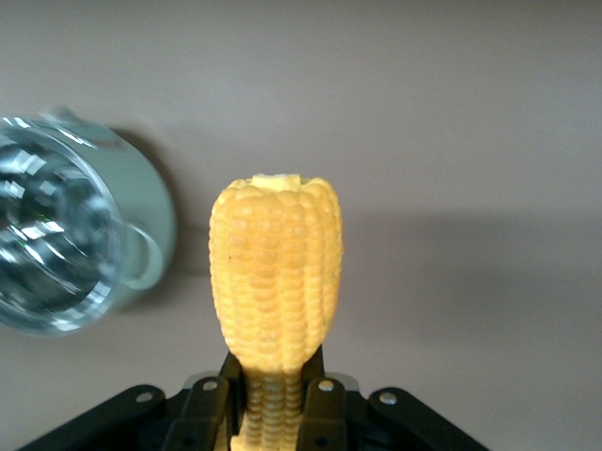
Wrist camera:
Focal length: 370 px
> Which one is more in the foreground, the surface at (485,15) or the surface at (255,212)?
the surface at (255,212)
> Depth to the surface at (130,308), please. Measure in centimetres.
54.9 cm
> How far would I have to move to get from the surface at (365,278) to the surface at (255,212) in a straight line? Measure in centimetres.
39.5 cm
